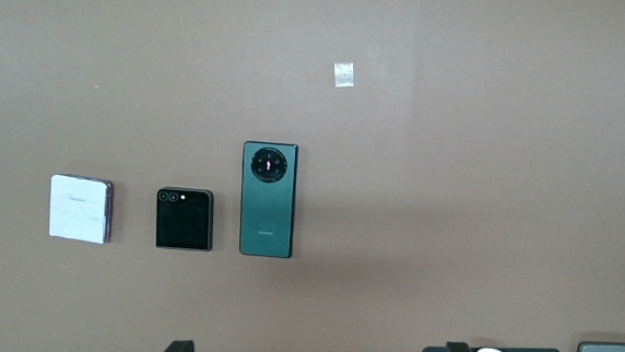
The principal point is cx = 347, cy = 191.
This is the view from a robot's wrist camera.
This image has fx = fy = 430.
If the camera's axes are x right, y down, z forward, what are the coordinates of the green phone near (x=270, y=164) relative to the camera, in inches? -> -4.0, -1.4, 22.1
